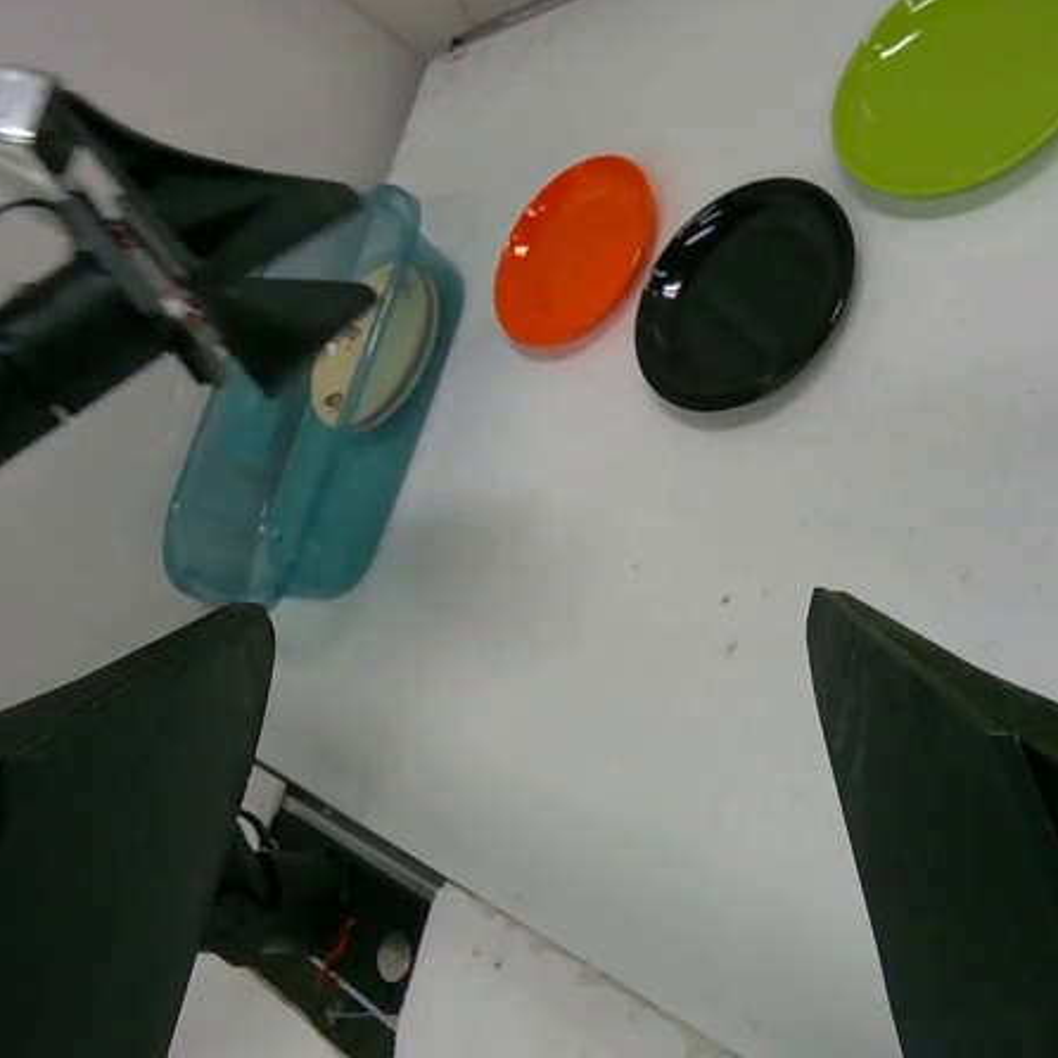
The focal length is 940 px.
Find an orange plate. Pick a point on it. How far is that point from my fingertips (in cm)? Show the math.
Where the fingertips would meet: at (538, 616), depth ≈ 14.9 cm
Orange plate: at (580, 245), depth ≈ 67.9 cm
Forward = object depth - fingertip depth = 67.9 - 14.9 = 53.0 cm
Right of the fingertips ≈ 1.1 cm
Down from the fingertips ≈ -20.0 cm
Total distance = √(forward² + right² + down²) = √(53.0² + 1.1² + (-20.0)²) = 56.7 cm
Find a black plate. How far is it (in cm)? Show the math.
Pixel: (743, 300)
Edges: (652, 387), (835, 204)
Span in the image = √((835 - 652)² + (387 - 204)²) = 259 px
Real span ≈ 14.7 cm
Distance from the camera = focal length · real span / span in the image = 940 · 14.7 / 259 = 53.4 cm
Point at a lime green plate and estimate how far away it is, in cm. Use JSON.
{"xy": [985, 60], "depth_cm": 49.4}
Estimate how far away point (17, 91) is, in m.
0.401
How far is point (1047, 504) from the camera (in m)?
0.408
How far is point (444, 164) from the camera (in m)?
0.870
